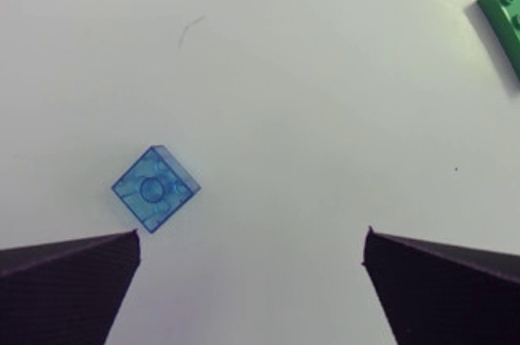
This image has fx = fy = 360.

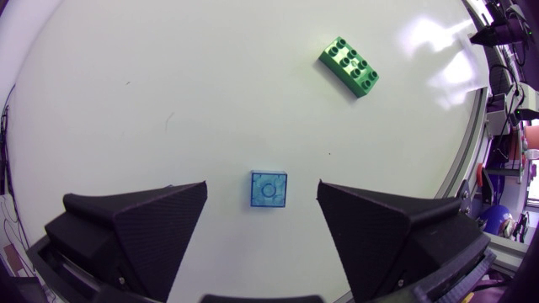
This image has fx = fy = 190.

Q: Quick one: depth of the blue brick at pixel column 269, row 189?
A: Approximately 0.162 m.
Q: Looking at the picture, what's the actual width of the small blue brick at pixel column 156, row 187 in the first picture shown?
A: That'd be about 0.034 m.
